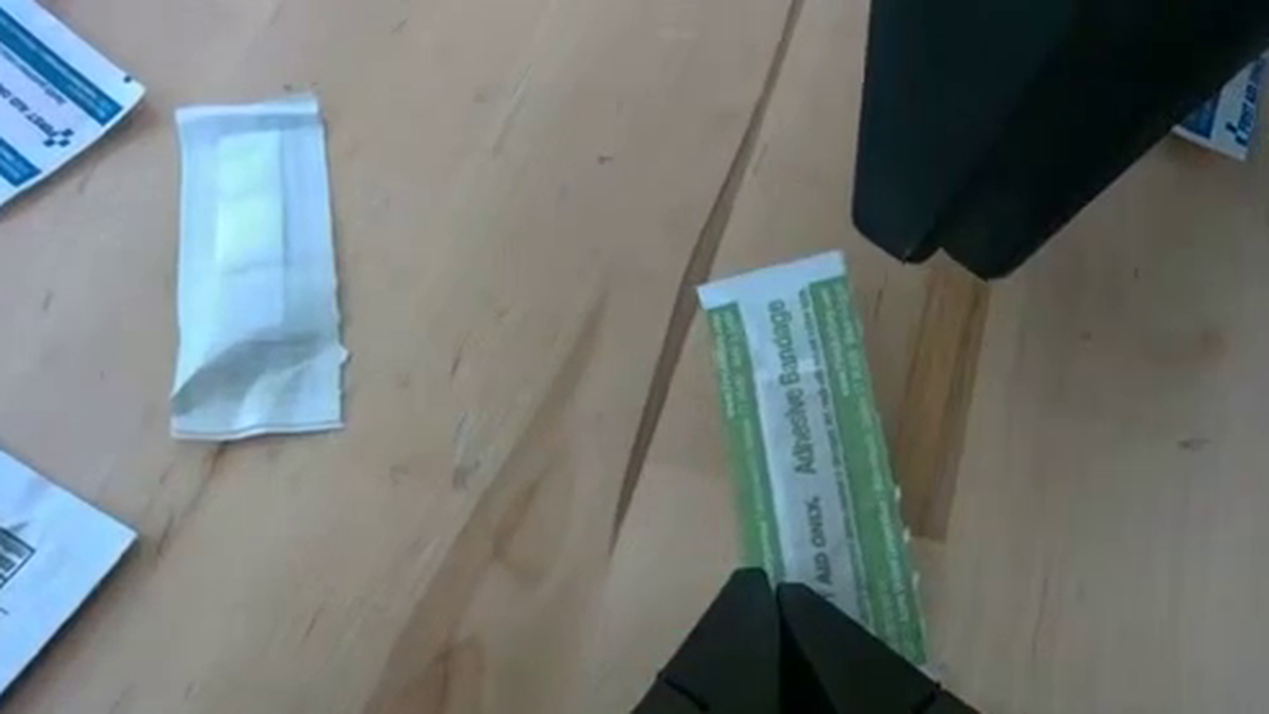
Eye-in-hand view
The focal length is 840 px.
[request] Suppose the planner flips the frame vertically. Which side, right or left, holds the white packet seen at (261, 349)?
[reply] Left.
[request] To set a cup down right next to the white packet seen at (261, 349), which side of the image should it go on, left or right?
[reply] Left.
